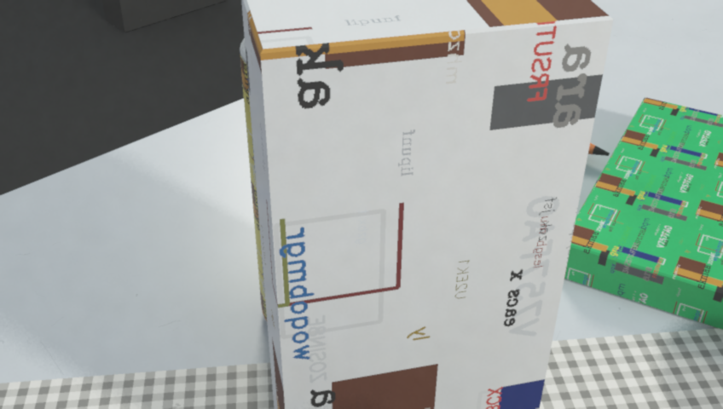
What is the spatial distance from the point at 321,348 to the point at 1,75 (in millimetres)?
1879

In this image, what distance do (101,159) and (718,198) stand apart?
1.097 feet

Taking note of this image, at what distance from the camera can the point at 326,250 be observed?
24.1cm

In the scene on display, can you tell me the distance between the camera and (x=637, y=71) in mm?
583

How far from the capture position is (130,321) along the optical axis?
0.38 meters

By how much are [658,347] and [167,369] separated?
21.0cm

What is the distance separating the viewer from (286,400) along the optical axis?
27.2 centimetres

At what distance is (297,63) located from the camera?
20.5 cm

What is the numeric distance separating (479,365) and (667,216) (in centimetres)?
17.3

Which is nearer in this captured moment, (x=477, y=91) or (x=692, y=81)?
(x=477, y=91)

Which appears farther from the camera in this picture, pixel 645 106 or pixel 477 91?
pixel 645 106

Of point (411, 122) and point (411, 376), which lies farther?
point (411, 376)

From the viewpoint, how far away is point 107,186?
0.47 metres

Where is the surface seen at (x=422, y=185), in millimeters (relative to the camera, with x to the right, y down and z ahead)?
(17, -5, 235)

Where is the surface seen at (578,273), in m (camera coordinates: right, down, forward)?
(0.102, 0.033, 0.397)

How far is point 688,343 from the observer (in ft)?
1.21

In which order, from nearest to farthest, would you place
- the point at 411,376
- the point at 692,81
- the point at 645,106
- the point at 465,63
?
the point at 465,63
the point at 411,376
the point at 645,106
the point at 692,81

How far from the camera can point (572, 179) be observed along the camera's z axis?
0.25m

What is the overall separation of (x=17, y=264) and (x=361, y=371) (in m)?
0.22

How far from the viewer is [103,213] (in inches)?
17.51

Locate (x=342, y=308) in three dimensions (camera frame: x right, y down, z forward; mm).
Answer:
(-6, 31, 255)

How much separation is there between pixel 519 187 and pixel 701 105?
35.1cm

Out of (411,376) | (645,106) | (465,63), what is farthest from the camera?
(645,106)
